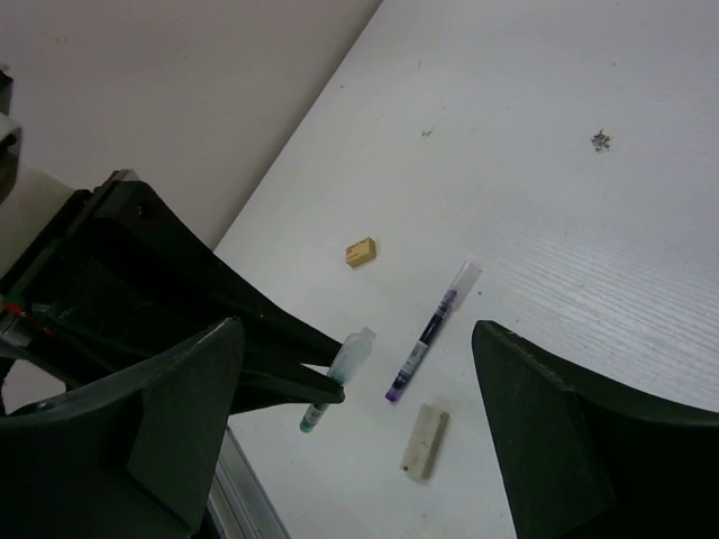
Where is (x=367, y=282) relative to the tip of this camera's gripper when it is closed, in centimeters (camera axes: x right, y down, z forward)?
(1.3, -0.5, 31.7)

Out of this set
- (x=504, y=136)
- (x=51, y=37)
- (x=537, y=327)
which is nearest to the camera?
(x=537, y=327)

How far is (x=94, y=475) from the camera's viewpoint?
0.070m

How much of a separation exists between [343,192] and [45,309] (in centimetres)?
45.0

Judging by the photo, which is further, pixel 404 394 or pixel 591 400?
pixel 404 394

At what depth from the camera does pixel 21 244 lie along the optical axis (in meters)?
0.155

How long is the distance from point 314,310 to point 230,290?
31.8 centimetres

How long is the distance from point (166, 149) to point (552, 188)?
530 millimetres

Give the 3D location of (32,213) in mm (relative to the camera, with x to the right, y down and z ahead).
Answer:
(-118, -20, 160)

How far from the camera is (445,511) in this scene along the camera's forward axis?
0.316 m

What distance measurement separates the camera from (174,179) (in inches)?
26.27

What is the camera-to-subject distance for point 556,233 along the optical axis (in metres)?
0.358

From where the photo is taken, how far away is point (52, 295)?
140 mm

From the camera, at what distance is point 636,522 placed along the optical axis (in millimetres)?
65

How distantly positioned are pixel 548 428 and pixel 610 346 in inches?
9.68

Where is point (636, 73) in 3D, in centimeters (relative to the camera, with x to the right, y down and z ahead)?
(24.1, -16.7, 37.5)

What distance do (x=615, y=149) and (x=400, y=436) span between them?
0.293 metres

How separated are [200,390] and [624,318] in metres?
0.290

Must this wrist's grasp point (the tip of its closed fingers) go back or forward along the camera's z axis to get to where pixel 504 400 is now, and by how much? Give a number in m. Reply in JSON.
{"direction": "back", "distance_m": 0.032}

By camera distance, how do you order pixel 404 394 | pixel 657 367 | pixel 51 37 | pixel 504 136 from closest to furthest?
1. pixel 657 367
2. pixel 404 394
3. pixel 504 136
4. pixel 51 37

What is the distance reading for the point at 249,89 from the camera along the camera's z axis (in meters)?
0.684

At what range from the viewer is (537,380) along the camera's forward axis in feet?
0.313

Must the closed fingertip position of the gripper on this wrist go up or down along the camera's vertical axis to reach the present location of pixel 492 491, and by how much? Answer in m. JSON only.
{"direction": "down", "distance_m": 0.133}

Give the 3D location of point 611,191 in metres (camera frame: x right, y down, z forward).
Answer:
(0.201, -0.060, 0.344)

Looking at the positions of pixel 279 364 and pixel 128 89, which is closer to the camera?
pixel 279 364

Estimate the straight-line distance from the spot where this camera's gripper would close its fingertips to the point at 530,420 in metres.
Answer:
0.065

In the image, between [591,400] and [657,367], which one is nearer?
[591,400]
